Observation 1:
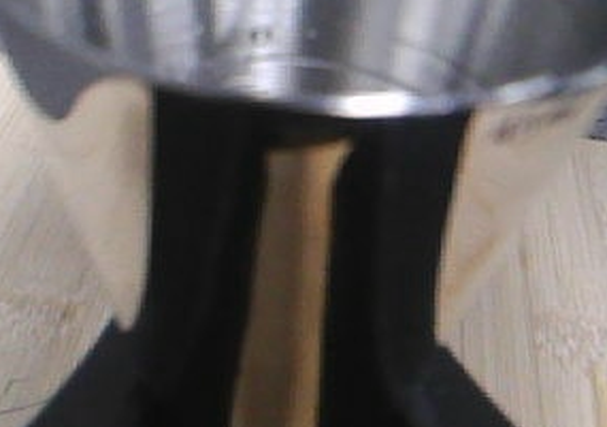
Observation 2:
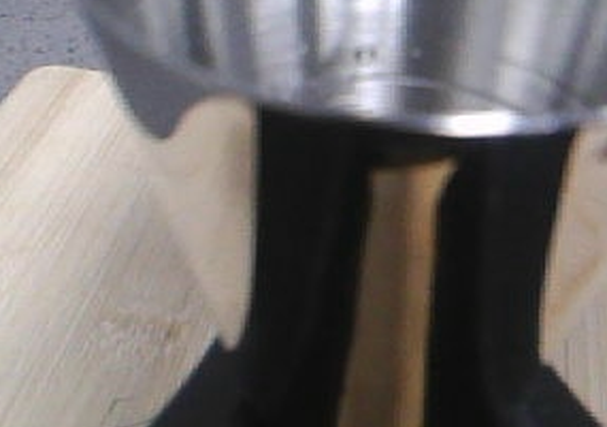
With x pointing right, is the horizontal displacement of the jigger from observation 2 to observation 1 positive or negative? negative
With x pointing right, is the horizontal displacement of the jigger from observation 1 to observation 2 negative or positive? positive
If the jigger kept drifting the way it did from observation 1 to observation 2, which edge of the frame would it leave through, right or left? right
